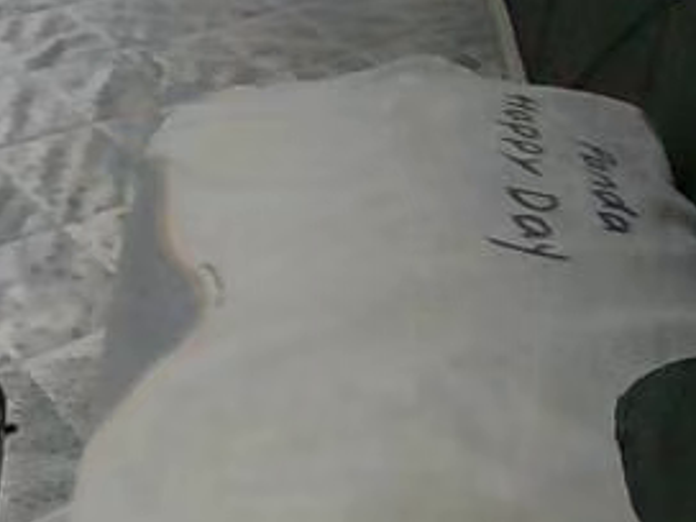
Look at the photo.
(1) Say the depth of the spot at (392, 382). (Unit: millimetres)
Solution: Its depth is about 380 millimetres.
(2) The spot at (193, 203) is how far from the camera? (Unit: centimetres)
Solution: The camera is 52.7 centimetres from the spot at (193, 203).
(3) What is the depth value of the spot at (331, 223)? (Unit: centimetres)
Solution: I'd say 46.5 centimetres.
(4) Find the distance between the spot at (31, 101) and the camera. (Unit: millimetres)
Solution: About 809 millimetres.
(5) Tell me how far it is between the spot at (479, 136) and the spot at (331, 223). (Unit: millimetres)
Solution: It's about 103 millimetres.
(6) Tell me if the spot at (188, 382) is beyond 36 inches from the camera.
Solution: no
